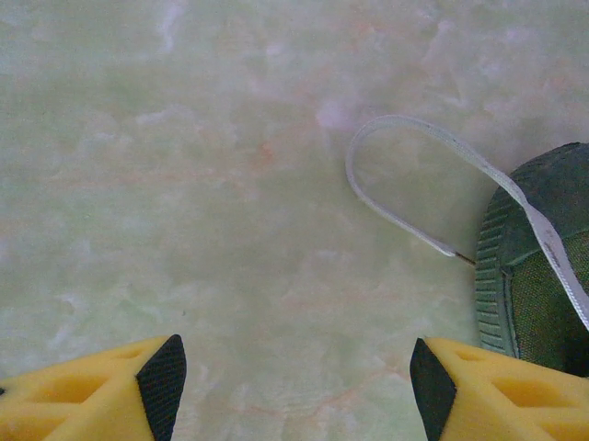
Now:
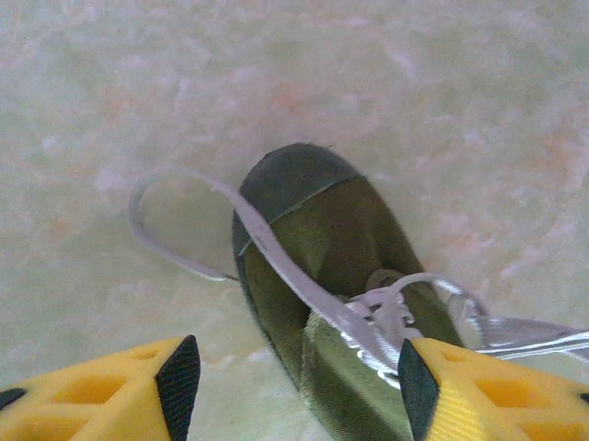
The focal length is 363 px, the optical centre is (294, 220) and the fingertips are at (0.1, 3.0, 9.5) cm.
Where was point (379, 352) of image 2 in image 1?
out of view
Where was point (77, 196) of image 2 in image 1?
[293, 123]
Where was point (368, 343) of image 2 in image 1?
out of view
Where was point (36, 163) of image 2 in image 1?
[254, 70]
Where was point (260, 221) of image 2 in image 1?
[548, 227]
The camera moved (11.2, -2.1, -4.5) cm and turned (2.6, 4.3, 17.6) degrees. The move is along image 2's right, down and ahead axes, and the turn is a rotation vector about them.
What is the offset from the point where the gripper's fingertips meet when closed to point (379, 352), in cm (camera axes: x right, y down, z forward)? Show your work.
Same point in image 1: out of view, so can't triangulate
Depth ≈ 15.6 cm
Right of the camera = (x - centre x) · depth / focal length = (379 - 294) · 15.6 / 363 = 3.7 cm
Down from the camera = (y - centre y) · depth / focal length = (352 - 220) · 15.6 / 363 = 5.7 cm
Offset = (right, down, depth) - fingertips = (3.7, 5.7, 15.6) - (0.1, 3.0, 9.5) = (3.6, 2.7, 6.1) cm
Between the fingers? no
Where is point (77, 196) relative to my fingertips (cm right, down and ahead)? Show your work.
Same point in image 1: (293, 123)
Lens distortion: small
With the camera's turn undone = (293, 123) rotated by (-2.6, -4.3, -17.6) degrees = (240, 149)
Parallax in x = 240 - 77 = 163 px
Pixels from centre = 240 - 294 = -54 px
Depth = (focal length · move right - pixels from centre · move ahead) / parallax = (363 · 11.2 - (-54) · (-4.5)) / 163 = (4065.6 - 243) / 163 = 3822.6 / 163 = 23.5 cm
Right of the camera ≈ -14.2 cm
Down from the camera ≈ -1.6 cm
Offset = (right, down, depth) - fingertips = (-14.2, -1.6, 23.5) - (0.1, 3.0, 9.5) = (-14.3, -4.6, 14.0) cm
Between the fingers? no
